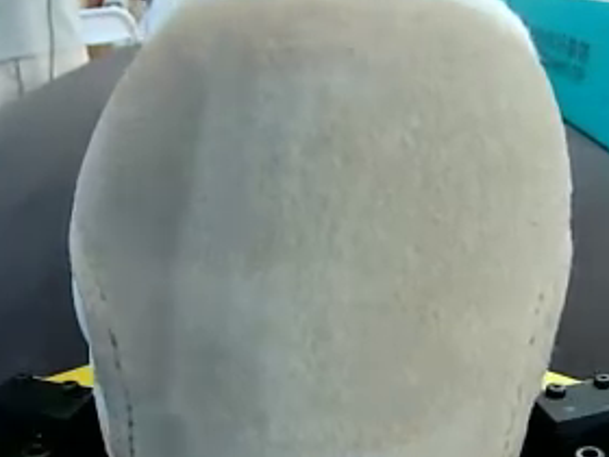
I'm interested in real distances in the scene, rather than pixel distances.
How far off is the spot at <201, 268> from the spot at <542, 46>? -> Straight line: 55.8 cm.
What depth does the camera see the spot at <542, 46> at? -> Close to 46.9 cm.
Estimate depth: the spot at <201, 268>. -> That's 5.4 cm.
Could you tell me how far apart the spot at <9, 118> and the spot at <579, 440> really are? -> Estimated: 51.0 cm.
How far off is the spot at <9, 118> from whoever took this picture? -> About 39.7 cm from the camera.
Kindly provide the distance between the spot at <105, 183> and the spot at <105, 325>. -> 2.0 cm or so.
